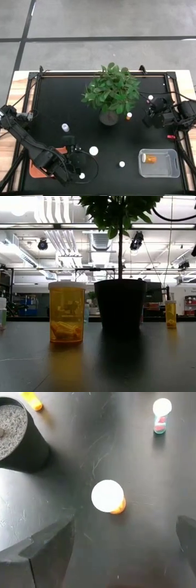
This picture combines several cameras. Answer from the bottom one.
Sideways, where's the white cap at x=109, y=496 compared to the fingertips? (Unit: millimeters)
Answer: left 13 millimeters
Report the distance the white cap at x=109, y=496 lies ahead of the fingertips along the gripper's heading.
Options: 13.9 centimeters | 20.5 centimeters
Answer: 13.9 centimeters
